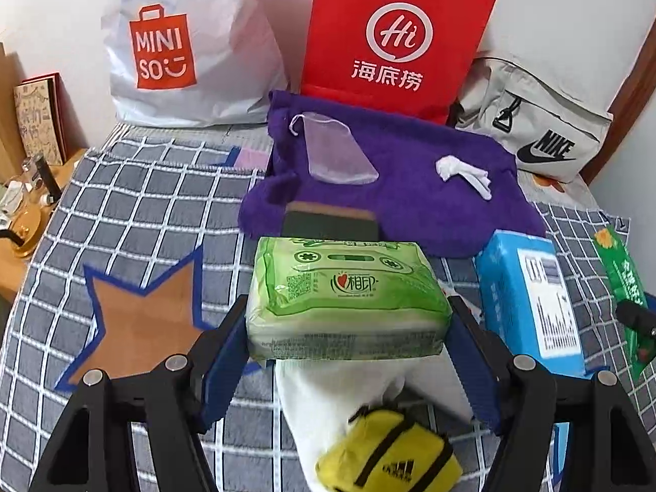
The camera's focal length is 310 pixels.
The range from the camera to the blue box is 10 in.
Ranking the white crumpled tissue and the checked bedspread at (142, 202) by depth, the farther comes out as the white crumpled tissue.
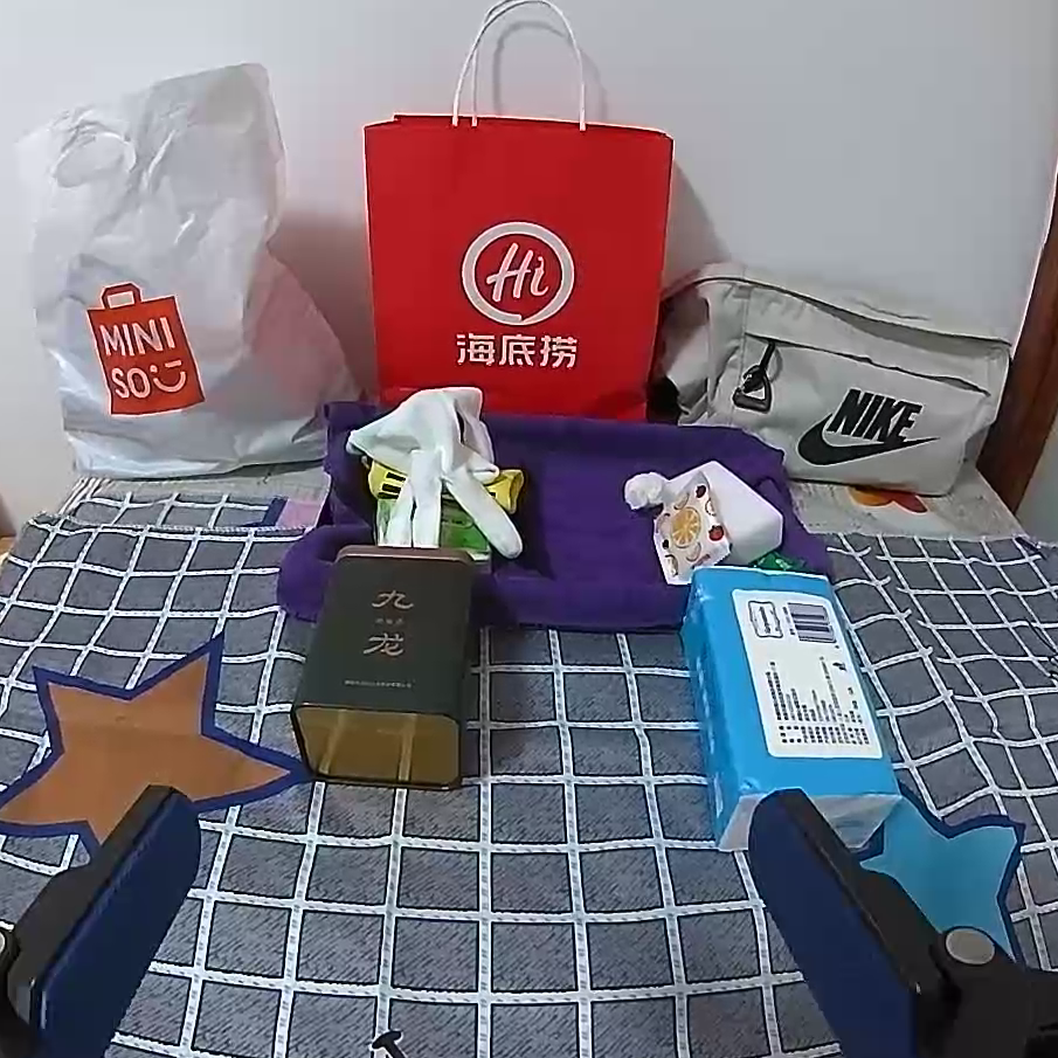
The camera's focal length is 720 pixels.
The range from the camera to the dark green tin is 13 in.
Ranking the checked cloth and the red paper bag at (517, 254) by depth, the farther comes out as the red paper bag.
